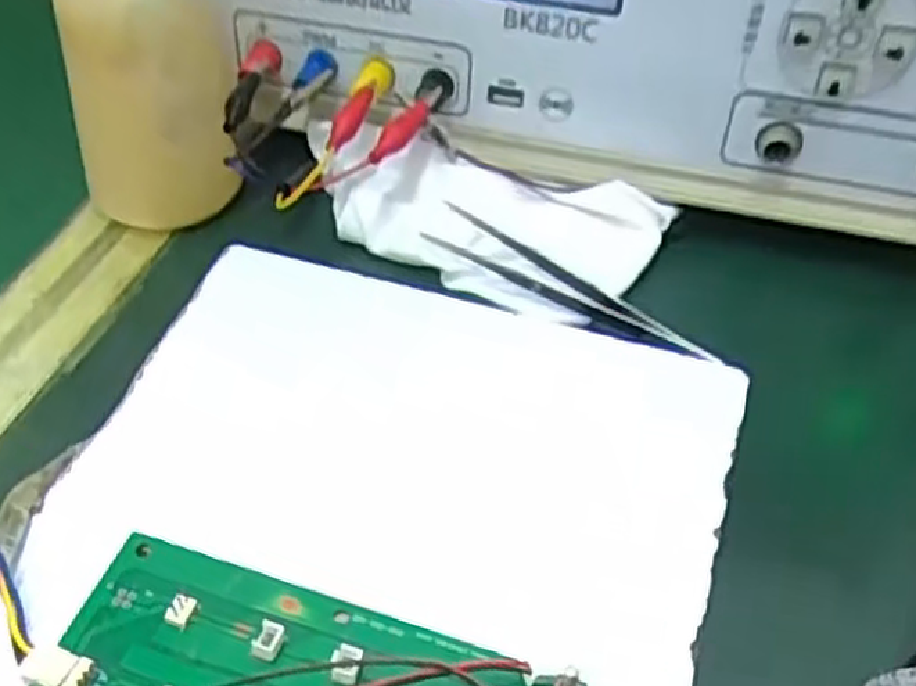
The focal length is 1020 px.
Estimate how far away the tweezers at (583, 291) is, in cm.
37.6
